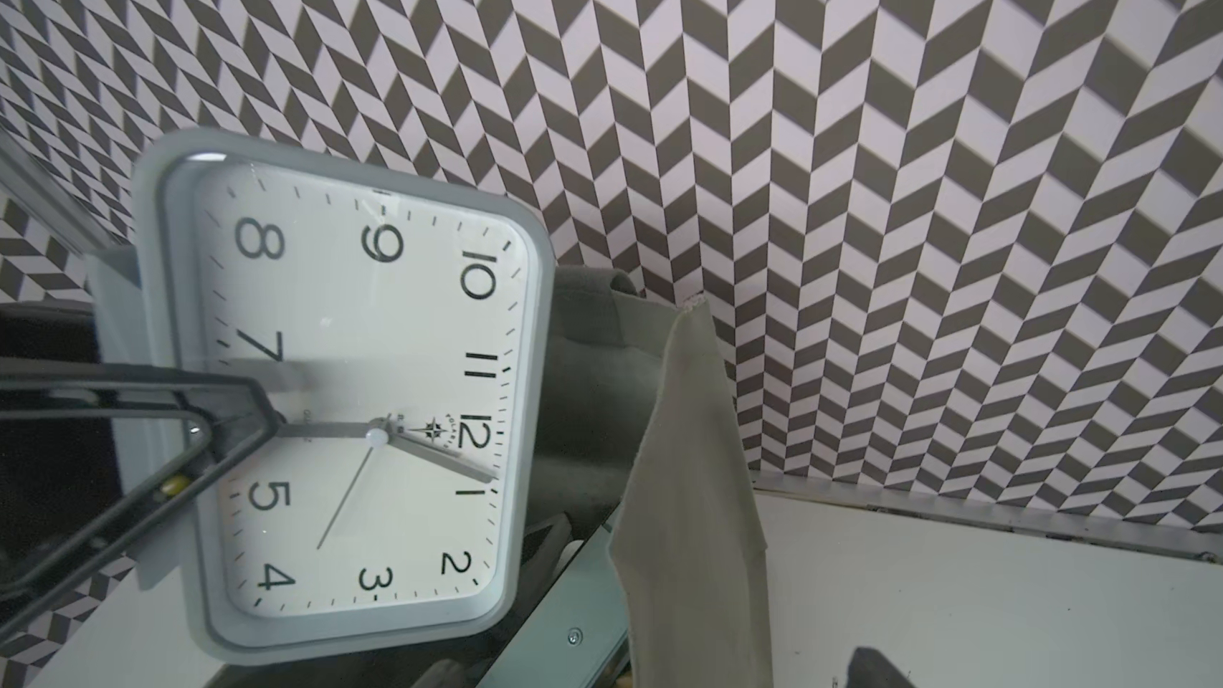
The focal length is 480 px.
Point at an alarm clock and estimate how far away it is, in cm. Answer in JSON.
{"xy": [353, 283], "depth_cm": 14.7}
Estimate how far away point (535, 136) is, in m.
0.327
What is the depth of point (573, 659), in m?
0.221
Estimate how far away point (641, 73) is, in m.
0.279
